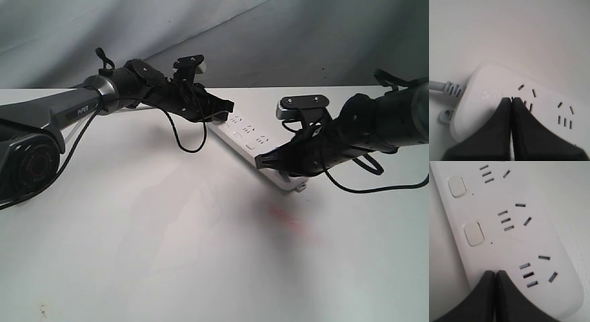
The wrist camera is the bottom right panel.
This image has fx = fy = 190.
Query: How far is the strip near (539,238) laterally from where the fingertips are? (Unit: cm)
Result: 3.1cm to the right or so.
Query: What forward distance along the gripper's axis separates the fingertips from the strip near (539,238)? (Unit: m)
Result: Around 0.024m forward.
